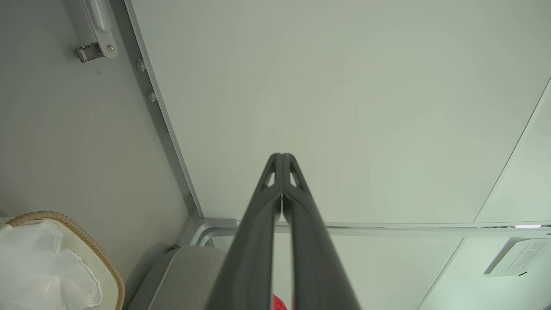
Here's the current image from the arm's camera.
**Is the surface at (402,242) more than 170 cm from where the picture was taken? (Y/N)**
N

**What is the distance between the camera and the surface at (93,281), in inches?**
14.8

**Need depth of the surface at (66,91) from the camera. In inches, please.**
16.3

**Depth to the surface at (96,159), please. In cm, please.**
48.3

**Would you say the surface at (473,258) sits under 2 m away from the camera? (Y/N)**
Y

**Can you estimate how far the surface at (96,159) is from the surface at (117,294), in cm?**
29.7

